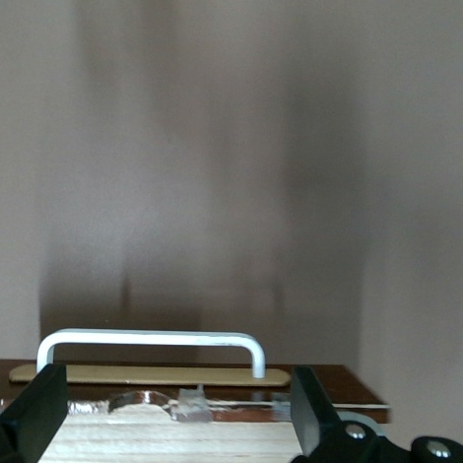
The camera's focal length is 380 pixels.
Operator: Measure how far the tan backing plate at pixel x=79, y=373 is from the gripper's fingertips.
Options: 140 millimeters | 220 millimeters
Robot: 140 millimeters
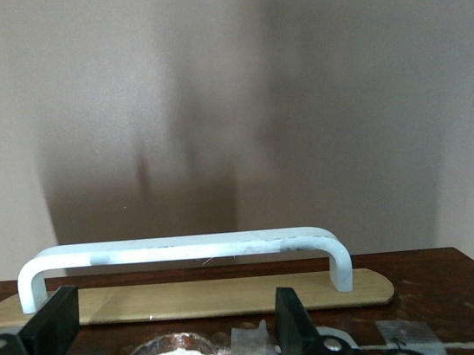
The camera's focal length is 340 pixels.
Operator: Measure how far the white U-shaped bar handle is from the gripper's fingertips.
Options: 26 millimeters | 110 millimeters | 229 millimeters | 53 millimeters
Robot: 53 millimeters
